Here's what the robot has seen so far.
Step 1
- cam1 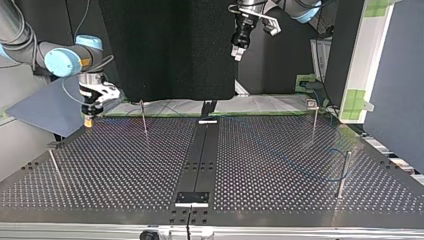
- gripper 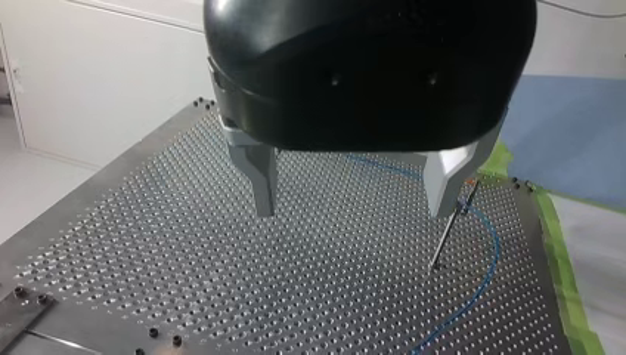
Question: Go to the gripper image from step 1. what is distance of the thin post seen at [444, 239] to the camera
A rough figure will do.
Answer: 0.70 m

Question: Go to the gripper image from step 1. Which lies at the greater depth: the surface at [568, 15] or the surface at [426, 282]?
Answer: the surface at [568, 15]

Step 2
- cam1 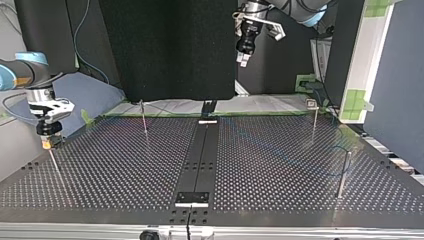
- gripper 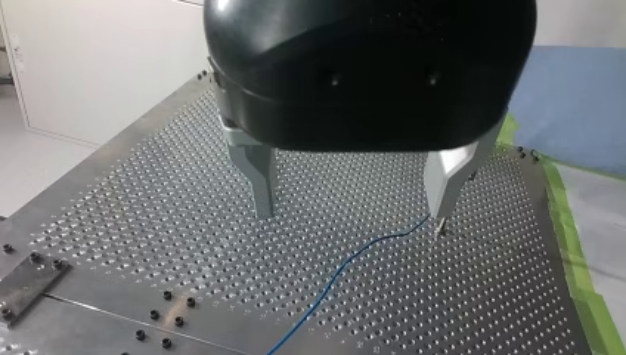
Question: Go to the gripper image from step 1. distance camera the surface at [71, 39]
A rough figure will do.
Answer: 1.66 m

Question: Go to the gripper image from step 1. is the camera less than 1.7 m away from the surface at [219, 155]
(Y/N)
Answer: Y

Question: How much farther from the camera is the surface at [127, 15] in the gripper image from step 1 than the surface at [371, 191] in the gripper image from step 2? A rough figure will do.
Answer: 0.75 m

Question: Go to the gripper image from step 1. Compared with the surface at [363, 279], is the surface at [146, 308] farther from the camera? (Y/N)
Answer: N

